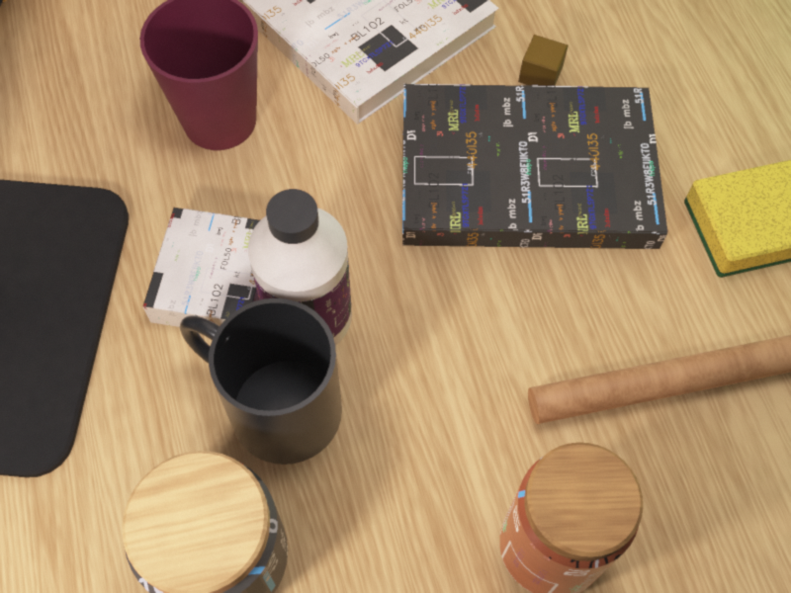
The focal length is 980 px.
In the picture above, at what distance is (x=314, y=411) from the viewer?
581 millimetres

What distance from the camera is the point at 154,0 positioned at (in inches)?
32.33

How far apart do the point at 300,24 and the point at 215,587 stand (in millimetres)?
456

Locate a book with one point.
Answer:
(531, 167)

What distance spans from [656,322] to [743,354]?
64 mm

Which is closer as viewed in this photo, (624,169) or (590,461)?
(590,461)

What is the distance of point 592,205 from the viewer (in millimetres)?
708

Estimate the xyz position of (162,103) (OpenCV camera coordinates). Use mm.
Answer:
(-184, -153, 774)

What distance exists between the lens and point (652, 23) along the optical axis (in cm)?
81.6

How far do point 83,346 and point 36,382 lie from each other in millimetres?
39

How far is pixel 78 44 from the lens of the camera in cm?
79.9

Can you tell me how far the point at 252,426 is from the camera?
22.92 inches

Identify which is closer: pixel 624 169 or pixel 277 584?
pixel 277 584

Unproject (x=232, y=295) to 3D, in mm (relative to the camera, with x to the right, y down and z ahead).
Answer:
(-111, -1, 669)

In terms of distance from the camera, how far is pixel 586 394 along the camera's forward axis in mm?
642

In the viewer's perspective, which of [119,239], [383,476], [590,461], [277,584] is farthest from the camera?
[119,239]

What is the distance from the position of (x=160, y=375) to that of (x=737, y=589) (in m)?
0.401

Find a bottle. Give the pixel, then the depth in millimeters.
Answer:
[303, 258], 581 millimeters

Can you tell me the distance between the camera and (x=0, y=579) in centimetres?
61.0
